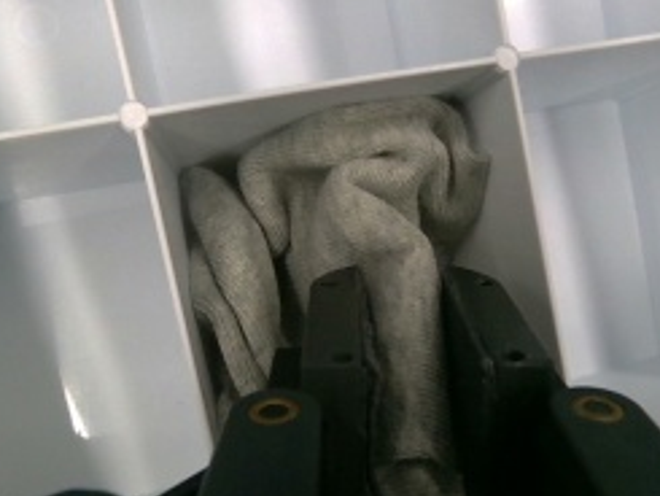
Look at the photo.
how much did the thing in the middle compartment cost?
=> can't tell from the photo
Give me the range from the camera to point (650, 384). Measure in millimeters. A rough figure will do. Just the number.
=> 141
What's the distance to the sock near (365, 222) from the camera position? Measure in millimeters. A rough figure will do. Just the number.
=> 86
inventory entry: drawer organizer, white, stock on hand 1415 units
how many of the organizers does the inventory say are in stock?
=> 1415 units
Distance of point (599, 66) from the lens? Measure in millimeters. A rough figure will do. Just the number.
=> 113
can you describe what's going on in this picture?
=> a black two-fingered gripper is reaching into a compartment of a white divided organizer. there's a bunched-up grey knitted item in there that looks like a sock, with part of it between the fingers. the neighbouring compartments look empty.
Next, the distance between point (211, 152) and the sock near (365, 222). Measure in millimeters. A rough figure will do. Just the number.
=> 32
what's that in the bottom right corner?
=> it's part of the black gripper, with a brass-coloured ring around a hole.
